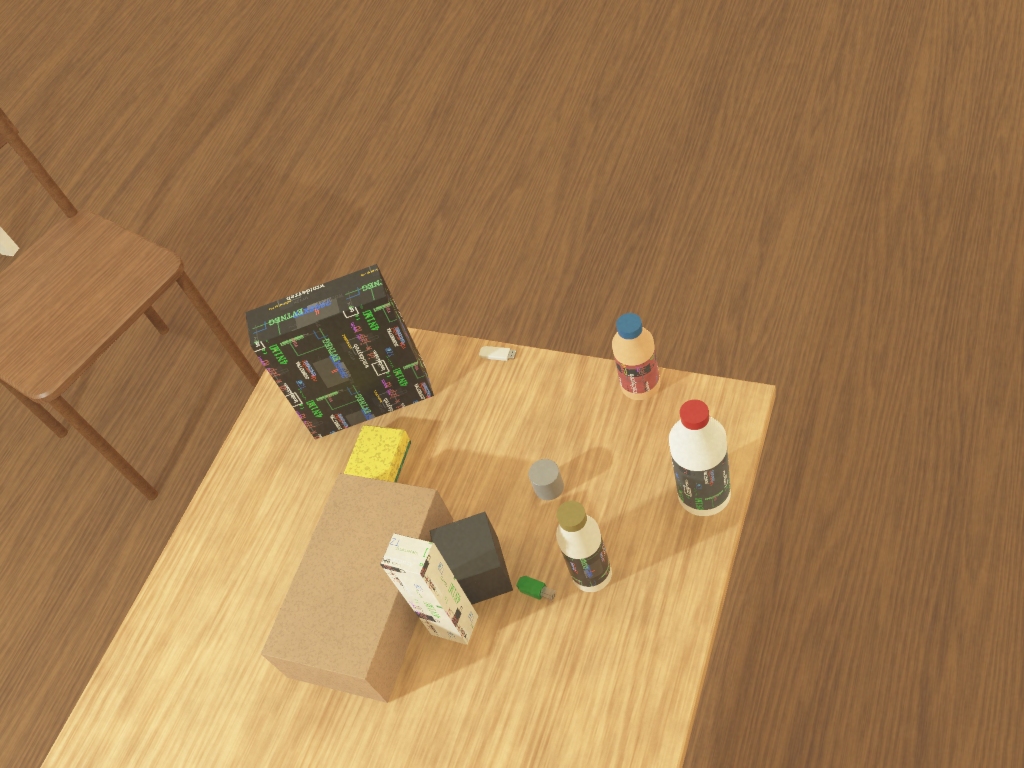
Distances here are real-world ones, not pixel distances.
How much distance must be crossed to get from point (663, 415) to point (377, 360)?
36.5 cm

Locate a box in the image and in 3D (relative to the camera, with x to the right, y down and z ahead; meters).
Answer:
(474, 557), at (-0.042, 0.194, 1.132)

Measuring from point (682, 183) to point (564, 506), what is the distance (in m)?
1.824

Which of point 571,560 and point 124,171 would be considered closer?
point 571,560

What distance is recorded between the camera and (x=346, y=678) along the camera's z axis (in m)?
1.086

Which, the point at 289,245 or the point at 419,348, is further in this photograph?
the point at 289,245

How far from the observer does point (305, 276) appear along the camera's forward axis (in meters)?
2.808

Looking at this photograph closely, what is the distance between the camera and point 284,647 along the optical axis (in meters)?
1.107

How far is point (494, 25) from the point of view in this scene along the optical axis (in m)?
3.297

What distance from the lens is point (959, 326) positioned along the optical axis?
2.269m

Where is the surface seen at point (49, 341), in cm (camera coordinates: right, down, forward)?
(-100.1, -9.2, 219.4)

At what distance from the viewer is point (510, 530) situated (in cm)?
121.9

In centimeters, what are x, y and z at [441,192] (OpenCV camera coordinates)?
(-20.1, -54.6, 288.8)

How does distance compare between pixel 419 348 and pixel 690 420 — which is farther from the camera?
pixel 419 348

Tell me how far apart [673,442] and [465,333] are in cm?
151.5

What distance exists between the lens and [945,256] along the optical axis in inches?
93.98

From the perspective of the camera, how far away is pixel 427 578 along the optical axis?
1014 millimetres

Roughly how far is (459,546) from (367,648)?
0.493 feet
